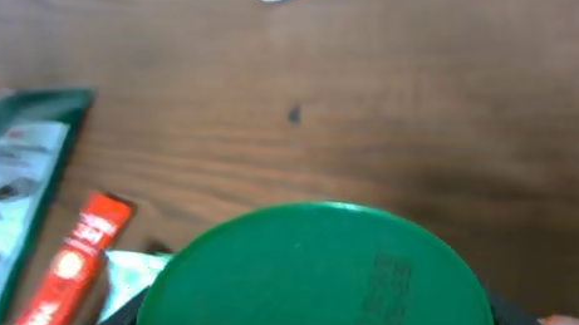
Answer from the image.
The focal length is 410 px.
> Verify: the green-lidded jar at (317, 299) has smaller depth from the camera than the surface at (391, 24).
Yes.
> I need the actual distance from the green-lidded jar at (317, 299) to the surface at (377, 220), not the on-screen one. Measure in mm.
23
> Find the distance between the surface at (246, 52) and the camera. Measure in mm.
338
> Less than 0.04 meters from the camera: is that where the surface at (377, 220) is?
No.
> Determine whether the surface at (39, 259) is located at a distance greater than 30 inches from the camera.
No.
